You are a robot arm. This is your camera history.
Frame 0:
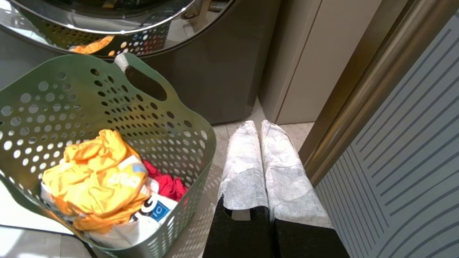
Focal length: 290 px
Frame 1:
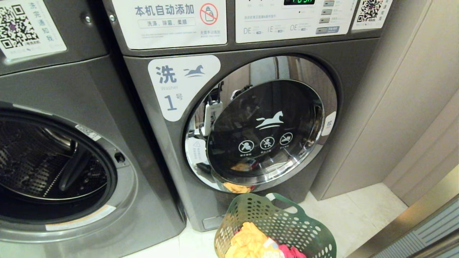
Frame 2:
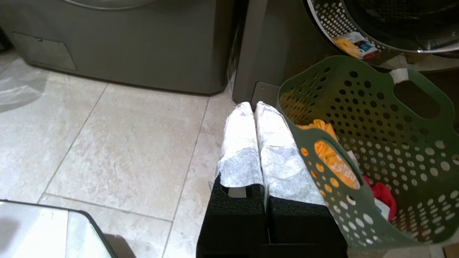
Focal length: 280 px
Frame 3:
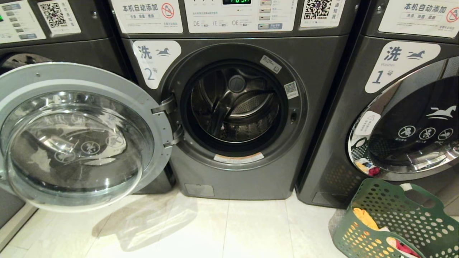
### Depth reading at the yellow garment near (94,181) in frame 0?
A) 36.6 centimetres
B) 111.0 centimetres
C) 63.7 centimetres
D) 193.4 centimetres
C) 63.7 centimetres

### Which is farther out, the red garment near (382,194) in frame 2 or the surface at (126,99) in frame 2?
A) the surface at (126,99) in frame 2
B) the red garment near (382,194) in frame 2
A) the surface at (126,99) in frame 2

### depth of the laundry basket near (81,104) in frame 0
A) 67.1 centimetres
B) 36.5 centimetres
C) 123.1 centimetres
A) 67.1 centimetres

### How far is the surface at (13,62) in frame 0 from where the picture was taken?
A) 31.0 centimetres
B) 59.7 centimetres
B) 59.7 centimetres

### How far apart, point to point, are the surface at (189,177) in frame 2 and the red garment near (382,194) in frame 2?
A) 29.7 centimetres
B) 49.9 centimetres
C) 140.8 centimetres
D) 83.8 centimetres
B) 49.9 centimetres

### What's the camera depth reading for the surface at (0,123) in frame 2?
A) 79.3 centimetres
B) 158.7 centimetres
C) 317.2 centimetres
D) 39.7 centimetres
A) 79.3 centimetres

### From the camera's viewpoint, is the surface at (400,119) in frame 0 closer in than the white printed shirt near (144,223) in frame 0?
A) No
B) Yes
B) Yes

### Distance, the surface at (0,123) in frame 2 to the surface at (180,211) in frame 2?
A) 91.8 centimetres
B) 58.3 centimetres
B) 58.3 centimetres

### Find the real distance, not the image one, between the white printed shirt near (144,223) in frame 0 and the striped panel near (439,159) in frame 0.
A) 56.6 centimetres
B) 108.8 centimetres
A) 56.6 centimetres

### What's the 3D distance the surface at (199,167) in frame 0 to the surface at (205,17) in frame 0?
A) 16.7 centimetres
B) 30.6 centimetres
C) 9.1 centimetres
B) 30.6 centimetres

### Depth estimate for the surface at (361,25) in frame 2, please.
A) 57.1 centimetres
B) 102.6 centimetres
A) 57.1 centimetres

